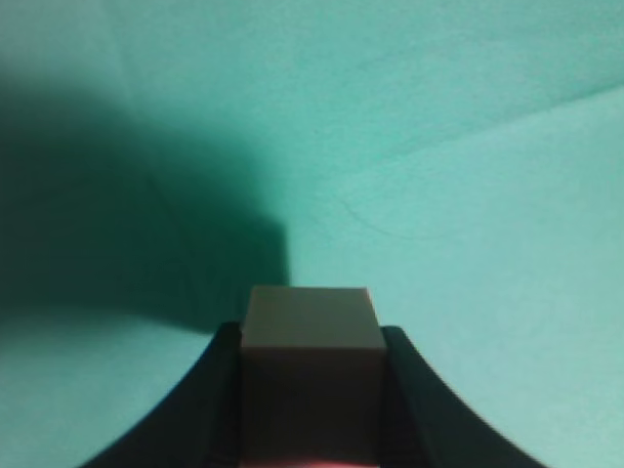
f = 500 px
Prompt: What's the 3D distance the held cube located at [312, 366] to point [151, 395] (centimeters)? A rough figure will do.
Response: 7 cm

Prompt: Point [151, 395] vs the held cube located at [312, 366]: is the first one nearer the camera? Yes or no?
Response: no

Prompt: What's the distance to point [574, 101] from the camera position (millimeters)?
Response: 166 mm

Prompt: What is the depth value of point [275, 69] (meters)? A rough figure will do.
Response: 0.15 m

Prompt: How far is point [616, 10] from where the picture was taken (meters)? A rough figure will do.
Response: 0.16 m

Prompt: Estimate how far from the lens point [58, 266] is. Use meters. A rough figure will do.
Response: 0.14 m

